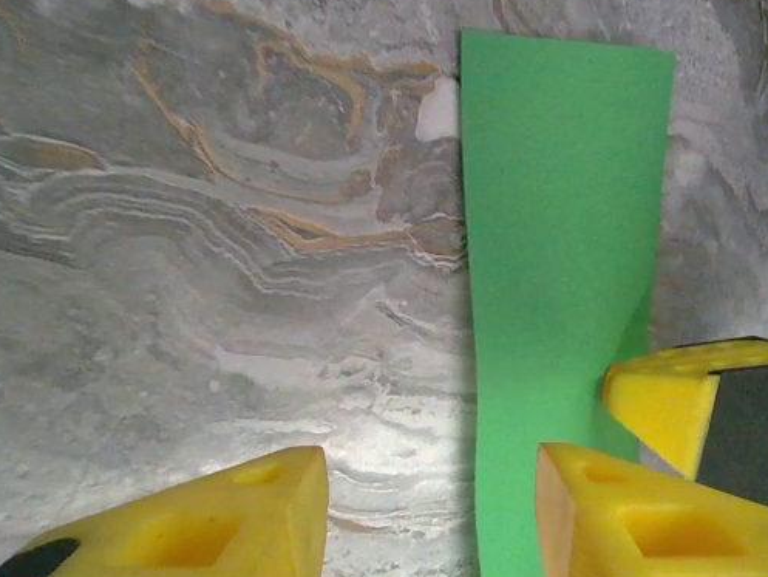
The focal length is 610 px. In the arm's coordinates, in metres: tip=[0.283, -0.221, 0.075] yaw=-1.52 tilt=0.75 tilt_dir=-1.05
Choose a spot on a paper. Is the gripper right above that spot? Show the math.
Paper: pixel (564, 118)
Where the gripper would land: (259, 375)
Gap right in the image ≈ 0.104 m
Gap up in the image ≈ 0.064 m
Image right, in the arm's axes = (cos(yaw), sin(yaw)) = (cos(-1.52), sin(-1.52)) = (0.051, -0.999)
Image up, in the arm's axes = (-sin(yaw), cos(yaw)) = (0.999, 0.051)
Move = gap right × image right + gap up × image up = 0.104 × (0.051, -0.999) + 0.064 × (0.999, 0.051) = (0.069, -0.101) m
Target = tip + move = (0.283, -0.221) + (0.069, -0.101) = (0.352, -0.322) m
Distance to move = √(0.069² + (-0.101)²) = 0.122 m
Lined up (within 0.02 m)? 0.122 ≥ 0.02, so no
